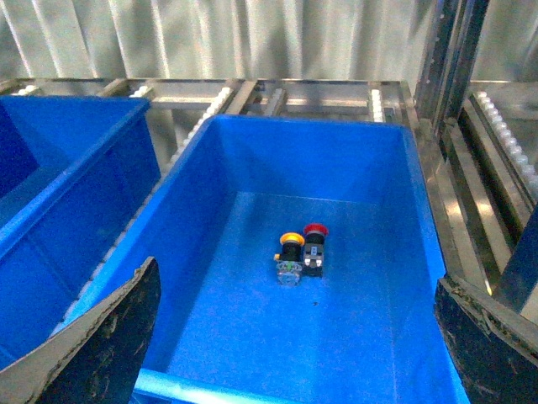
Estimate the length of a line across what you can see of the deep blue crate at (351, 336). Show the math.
True size ~ 34.6 cm
Edges: (110, 258), (442, 261)
Size in the image = sqrt((442 - 110)**2 + (261 - 258)**2) = 332 px
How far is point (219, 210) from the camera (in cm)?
65.4
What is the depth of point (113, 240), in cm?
57.6
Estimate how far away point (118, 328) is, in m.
0.077
